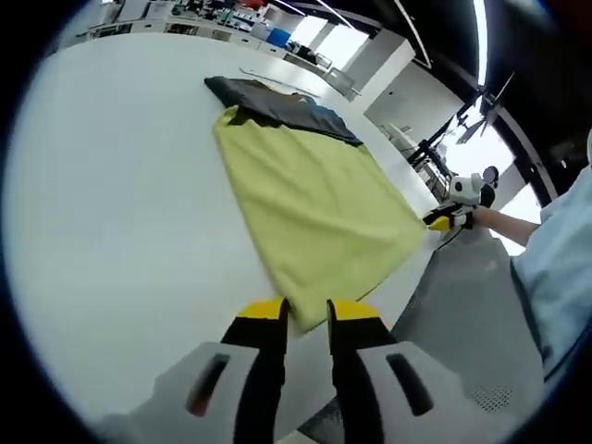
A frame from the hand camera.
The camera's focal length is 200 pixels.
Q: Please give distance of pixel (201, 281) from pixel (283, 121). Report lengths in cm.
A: Around 24.9 cm.
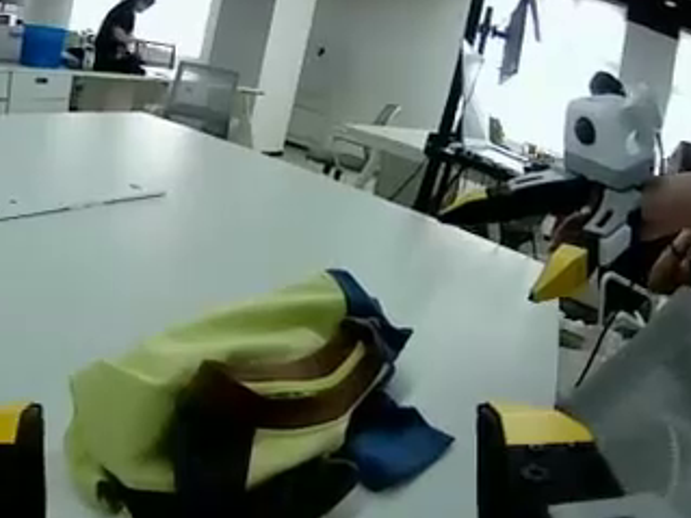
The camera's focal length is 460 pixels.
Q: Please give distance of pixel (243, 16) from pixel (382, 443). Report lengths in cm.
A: Around 456.4 cm.
